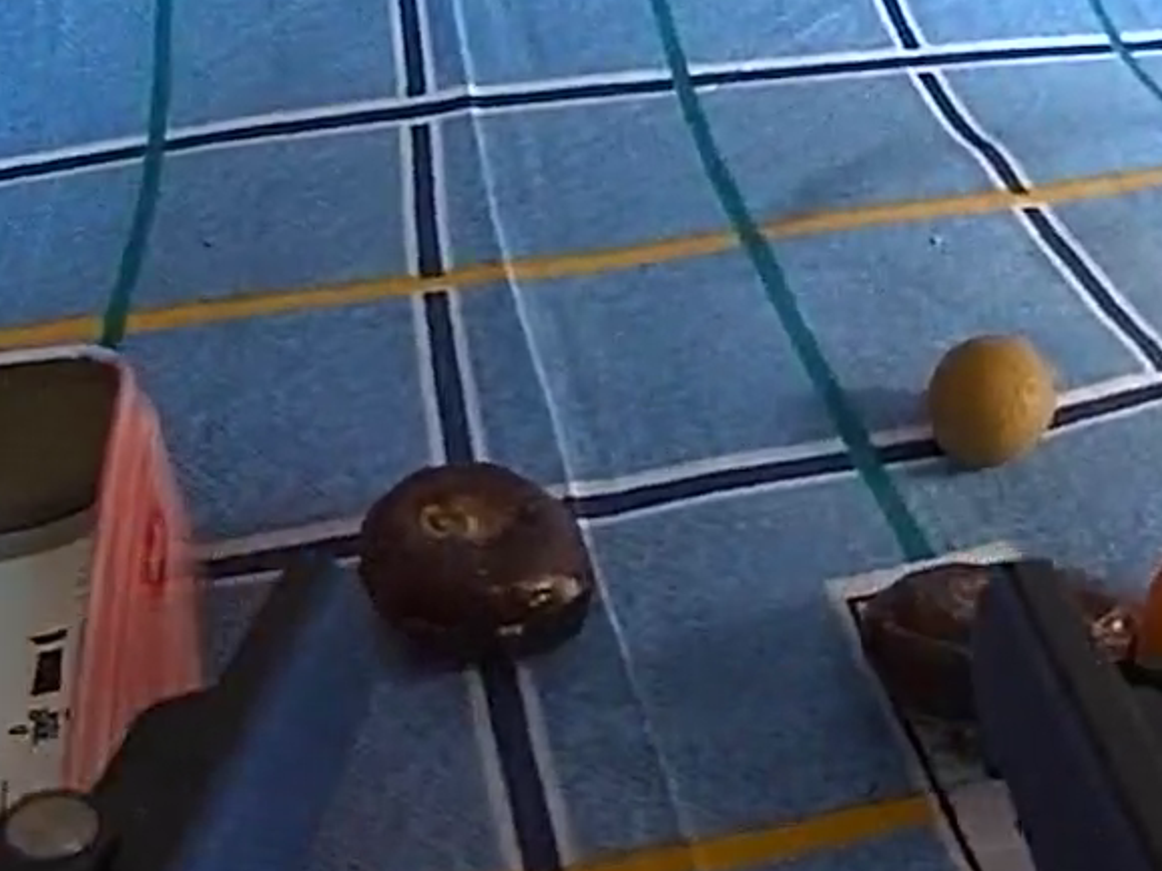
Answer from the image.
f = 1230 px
the small tan round fruit near (996, 398) how wide
Measure in meters.

0.026

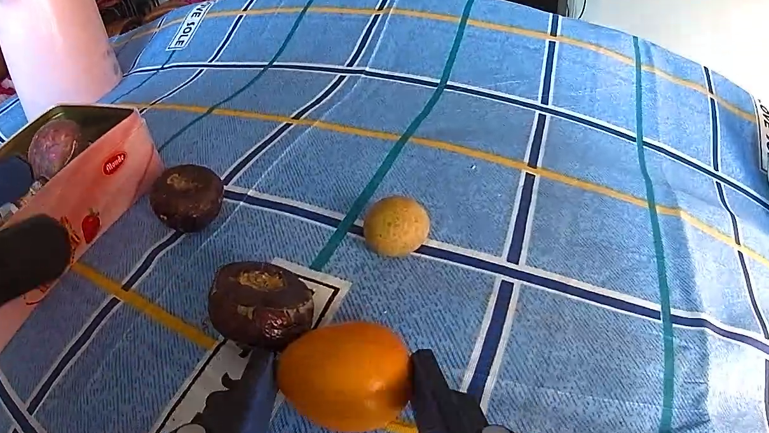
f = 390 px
the orange fruit near (343, 376) how wide
Measure in meters.

0.039

